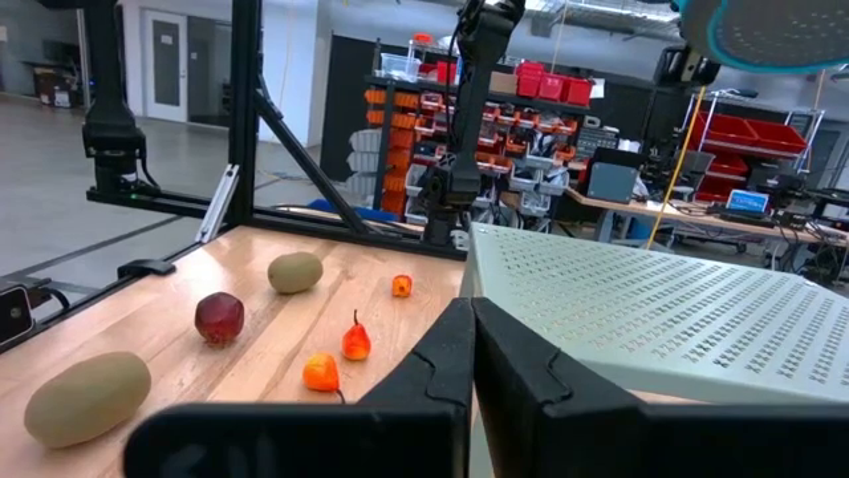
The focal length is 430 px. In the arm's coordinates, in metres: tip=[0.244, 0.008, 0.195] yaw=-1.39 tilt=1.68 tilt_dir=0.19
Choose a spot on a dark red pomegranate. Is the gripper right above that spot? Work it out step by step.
Dark red pomegranate: pixel (219, 312)
Where the gripper would land: below the image
Gap right in the image ~ -0.186 m
Gap up in the image ~ 0.277 m
Image right, in the arm's axes = (cos(yaw), sin(yaw)) = (cos(-1.39), sin(-1.39)) = (0.180, -0.984)
Image up, in the arm's axes = (-sin(yaw), cos(yaw)) = (0.984, 0.180)
Move = gap right * image right + gap up * image up = -0.186 * (0.180, -0.984) + 0.277 * (0.984, 0.180) = (0.239, 0.233) m
New position = tip + move = (0.244, 0.008) + (0.239, 0.233) = (0.483, 0.241) m
Distance to move = sqrt(0.239**2 + 0.233**2) = 0.334 m
Lined up (within 0.02 m)? 0.334 >= 0.02, so no
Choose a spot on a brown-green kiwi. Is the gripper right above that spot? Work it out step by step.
Brown-green kiwi: pixel (93, 396)
Where the gripper would land: below the image
Gap right in the image ~ -0.210 m
Gap up in the image ~ 0.146 m
Image right, in the arm's axes = (cos(yaw), sin(yaw)) = (cos(-1.39), sin(-1.39)) = (0.180, -0.984)
Image up, in the arm's axes = (-sin(yaw), cos(yaw)) = (0.984, 0.180)
Move = gap right * image right + gap up * image up = -0.210 * (0.180, -0.984) + 0.146 * (0.984, 0.180) = (0.106, 0.233) m
New position = tip + move = (0.244, 0.008) + (0.106, 0.233) = (0.350, 0.241) m
Distance to move = sqrt(0.106**2 + 0.233**2) = 0.256 m
Lined up (within 0.02 m)? 0.256 >= 0.02, so no
